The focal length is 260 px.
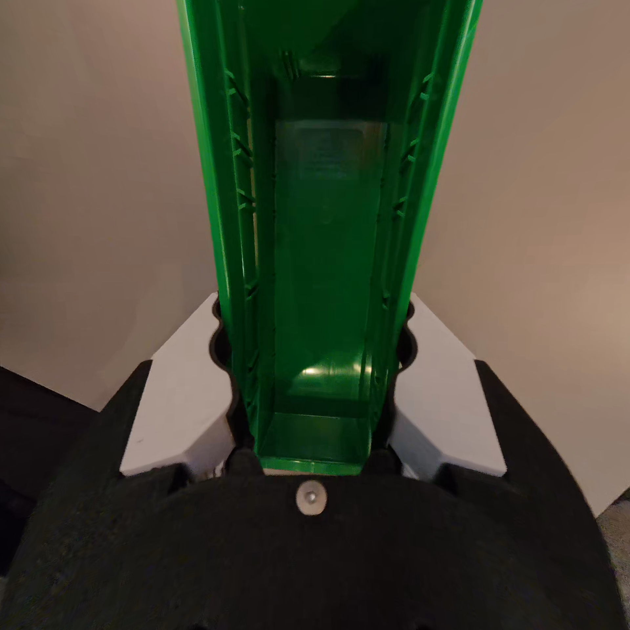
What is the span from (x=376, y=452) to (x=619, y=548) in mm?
1977

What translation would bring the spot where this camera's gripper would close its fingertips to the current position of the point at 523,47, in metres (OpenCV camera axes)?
(0.141, -0.167, 0.028)

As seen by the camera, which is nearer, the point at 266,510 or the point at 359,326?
the point at 266,510

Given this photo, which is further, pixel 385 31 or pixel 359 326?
pixel 359 326

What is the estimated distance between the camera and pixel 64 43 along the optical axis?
0.185 m

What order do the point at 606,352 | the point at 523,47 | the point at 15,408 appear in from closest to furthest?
the point at 523,47
the point at 606,352
the point at 15,408

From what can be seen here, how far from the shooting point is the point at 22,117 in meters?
0.197

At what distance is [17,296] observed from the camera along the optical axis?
0.756 ft

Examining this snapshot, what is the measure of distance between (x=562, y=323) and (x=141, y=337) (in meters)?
0.366

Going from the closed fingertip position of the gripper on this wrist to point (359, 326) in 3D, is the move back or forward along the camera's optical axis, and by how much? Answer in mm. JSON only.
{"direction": "forward", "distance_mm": 43}

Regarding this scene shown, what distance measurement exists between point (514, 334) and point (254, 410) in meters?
0.223

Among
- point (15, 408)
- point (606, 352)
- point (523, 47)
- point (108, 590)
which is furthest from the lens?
point (15, 408)

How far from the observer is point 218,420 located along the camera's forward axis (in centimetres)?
6.7

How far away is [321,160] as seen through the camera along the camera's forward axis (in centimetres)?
16.8

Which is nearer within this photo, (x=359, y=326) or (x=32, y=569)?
(x=32, y=569)

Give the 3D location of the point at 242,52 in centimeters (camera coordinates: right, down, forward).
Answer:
(-3.3, -11.9, 12.0)

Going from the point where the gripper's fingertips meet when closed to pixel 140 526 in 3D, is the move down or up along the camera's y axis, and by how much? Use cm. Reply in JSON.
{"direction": "down", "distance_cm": 5.1}

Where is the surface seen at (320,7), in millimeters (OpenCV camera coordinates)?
(2, -138, 119)

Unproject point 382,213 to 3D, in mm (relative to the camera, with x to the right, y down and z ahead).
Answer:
(42, -64, 167)

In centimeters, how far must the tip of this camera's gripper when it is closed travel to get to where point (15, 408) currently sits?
35.6

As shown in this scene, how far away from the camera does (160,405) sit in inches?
2.78

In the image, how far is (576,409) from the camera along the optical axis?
0.794ft

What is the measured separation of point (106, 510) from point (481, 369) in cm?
10.0

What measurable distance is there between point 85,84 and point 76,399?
264 mm

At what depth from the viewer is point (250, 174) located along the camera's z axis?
13.5 cm

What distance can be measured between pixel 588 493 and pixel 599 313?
187 millimetres

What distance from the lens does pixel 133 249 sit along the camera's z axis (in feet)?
0.719
